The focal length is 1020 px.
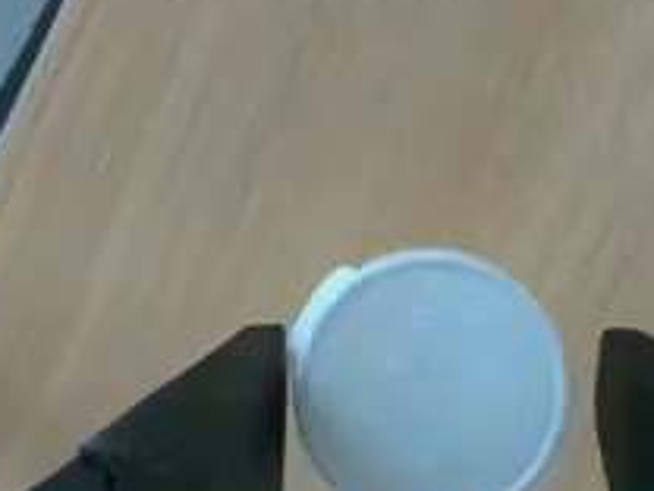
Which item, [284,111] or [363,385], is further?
[284,111]

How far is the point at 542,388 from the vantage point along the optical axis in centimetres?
9.5

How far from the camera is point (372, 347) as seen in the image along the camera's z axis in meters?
0.10

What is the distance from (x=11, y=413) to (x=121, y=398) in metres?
0.02

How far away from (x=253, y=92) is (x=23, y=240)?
1.76 inches

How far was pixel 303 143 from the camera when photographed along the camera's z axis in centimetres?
15.7

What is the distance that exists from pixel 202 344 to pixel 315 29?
0.171 ft

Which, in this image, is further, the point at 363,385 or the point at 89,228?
the point at 89,228

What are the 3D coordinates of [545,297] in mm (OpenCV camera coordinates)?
(33, 8, 152)

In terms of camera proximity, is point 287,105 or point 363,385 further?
point 287,105

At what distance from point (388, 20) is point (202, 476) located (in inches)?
3.85

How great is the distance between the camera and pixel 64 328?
166mm

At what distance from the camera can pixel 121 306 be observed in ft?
0.54

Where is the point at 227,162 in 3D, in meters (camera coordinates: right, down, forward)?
(-0.015, -0.013, 0.159)

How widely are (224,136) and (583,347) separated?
0.208 ft

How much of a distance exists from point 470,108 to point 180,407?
8.4cm

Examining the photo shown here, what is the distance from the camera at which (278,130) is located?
0.16 metres

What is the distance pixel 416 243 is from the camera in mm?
154

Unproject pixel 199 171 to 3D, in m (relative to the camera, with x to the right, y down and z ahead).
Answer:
(-0.020, -0.012, 0.160)

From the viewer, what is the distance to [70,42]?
0.535 feet

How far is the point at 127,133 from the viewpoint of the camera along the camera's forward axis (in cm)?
16.2
